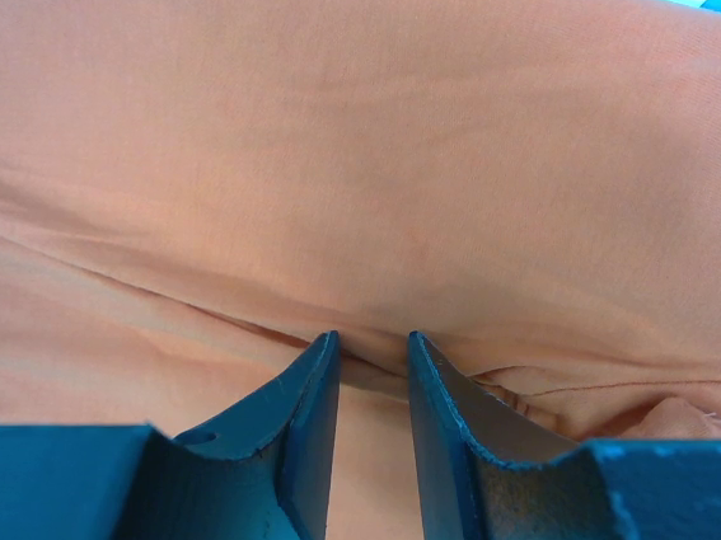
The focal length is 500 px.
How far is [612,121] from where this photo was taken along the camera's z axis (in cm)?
11.9

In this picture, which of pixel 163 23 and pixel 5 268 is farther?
pixel 5 268

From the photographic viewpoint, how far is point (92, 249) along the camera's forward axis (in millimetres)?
173

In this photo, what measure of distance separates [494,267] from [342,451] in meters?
0.085

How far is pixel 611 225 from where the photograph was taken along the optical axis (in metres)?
0.123

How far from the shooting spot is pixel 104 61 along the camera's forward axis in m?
0.152

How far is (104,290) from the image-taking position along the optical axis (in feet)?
0.586

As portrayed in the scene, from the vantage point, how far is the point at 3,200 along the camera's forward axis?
17.6 centimetres

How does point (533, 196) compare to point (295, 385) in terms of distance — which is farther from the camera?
point (533, 196)

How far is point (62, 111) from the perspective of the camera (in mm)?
160

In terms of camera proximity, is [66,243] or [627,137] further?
[66,243]

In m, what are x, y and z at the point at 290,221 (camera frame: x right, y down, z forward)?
(-0.021, -0.014, 0.150)

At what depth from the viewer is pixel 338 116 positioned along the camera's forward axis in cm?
13.8

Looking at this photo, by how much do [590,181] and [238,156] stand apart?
97 mm

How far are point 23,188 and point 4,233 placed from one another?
0.067 ft

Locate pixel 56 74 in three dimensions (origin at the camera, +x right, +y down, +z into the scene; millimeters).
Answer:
(-93, -60, 157)

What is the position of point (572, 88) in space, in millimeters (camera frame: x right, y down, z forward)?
(51, -44, 120)

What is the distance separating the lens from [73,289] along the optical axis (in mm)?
183

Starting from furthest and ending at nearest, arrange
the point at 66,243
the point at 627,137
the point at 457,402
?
the point at 66,243
the point at 627,137
the point at 457,402

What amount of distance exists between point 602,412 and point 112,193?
0.163 m

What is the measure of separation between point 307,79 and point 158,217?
0.066 metres

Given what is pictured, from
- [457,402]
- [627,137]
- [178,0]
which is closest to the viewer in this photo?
[457,402]

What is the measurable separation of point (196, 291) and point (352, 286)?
55 millimetres
